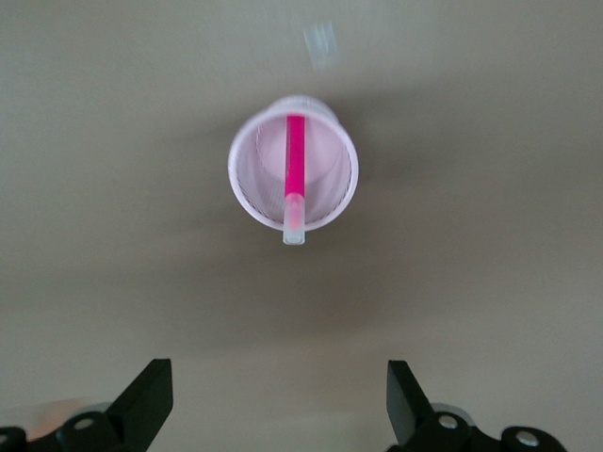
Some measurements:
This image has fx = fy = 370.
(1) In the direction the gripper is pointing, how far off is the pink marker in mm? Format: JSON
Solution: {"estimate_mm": 101}
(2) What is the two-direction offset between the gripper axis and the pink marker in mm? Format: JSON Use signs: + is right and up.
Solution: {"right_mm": 3, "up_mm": 55}
